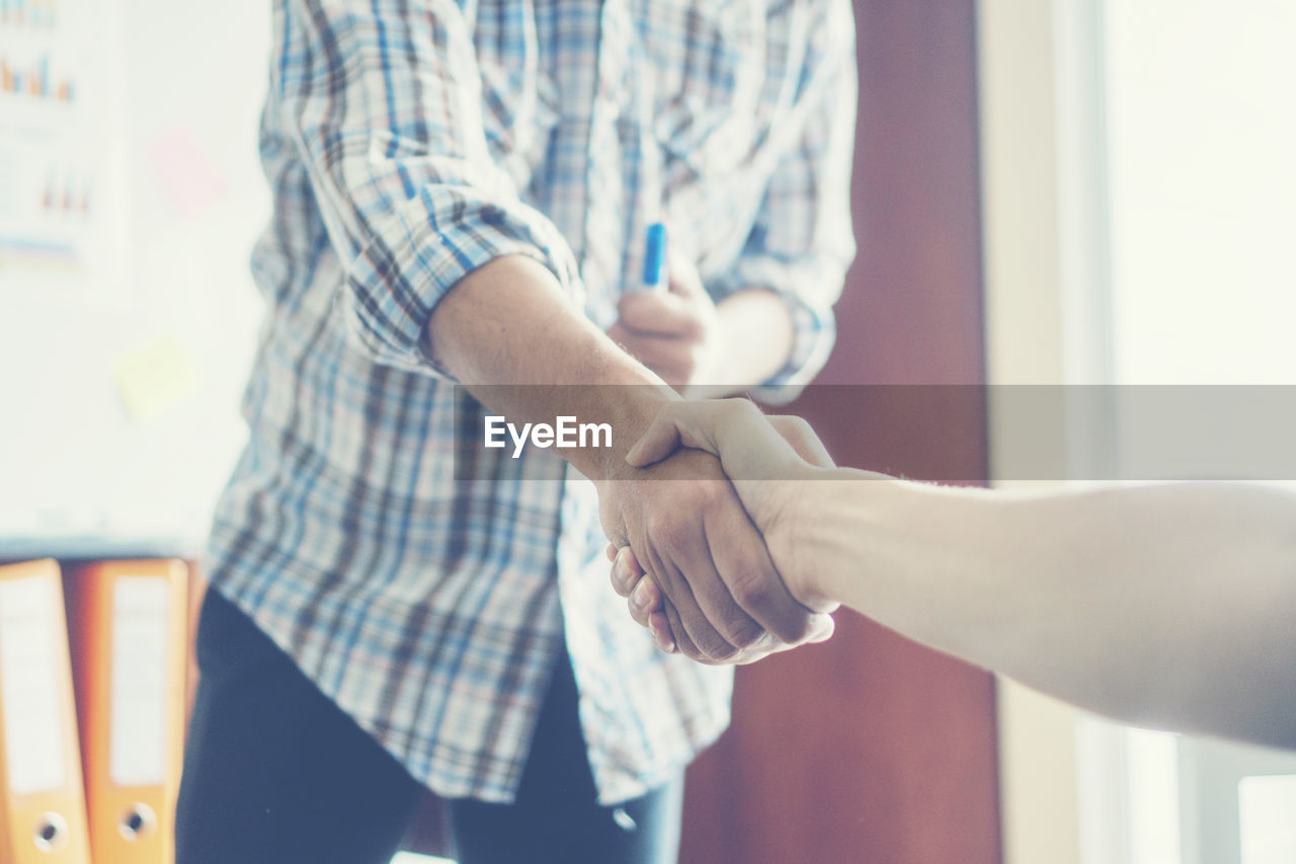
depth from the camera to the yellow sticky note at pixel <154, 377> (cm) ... 105.9
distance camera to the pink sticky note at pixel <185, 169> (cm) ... 110.4
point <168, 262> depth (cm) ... 109.1
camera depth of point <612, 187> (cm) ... 59.8
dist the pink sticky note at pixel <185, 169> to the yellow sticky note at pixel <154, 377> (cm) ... 22.5
